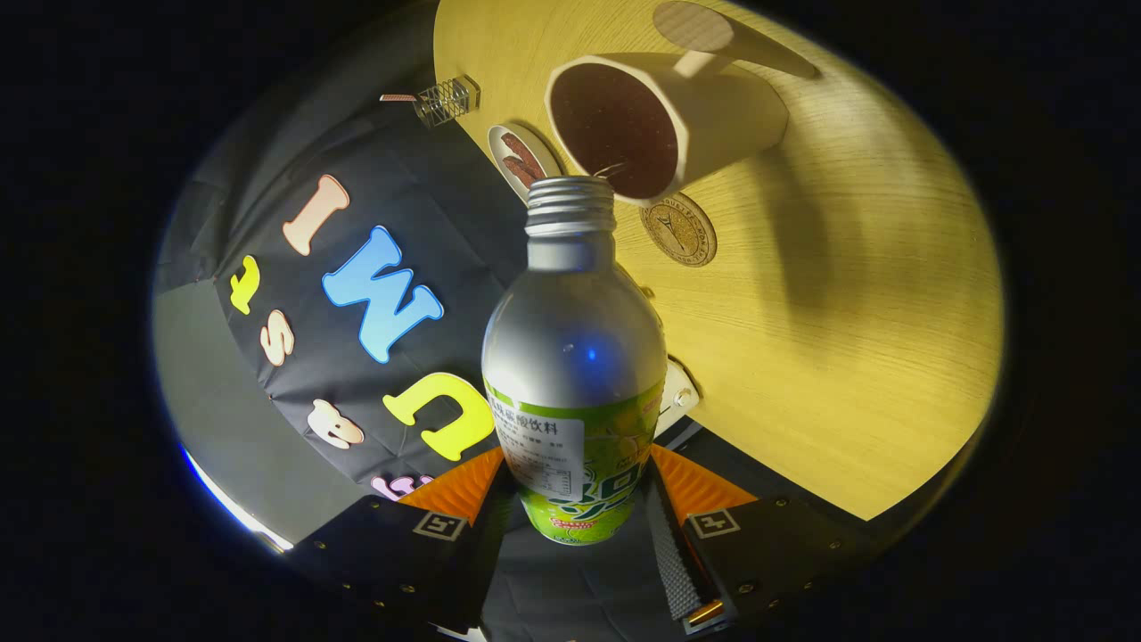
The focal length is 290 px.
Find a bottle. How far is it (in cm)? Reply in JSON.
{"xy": [572, 337], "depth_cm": 7.7}
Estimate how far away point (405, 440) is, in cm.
76.3
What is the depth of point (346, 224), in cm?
57.2
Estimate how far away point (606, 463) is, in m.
0.09
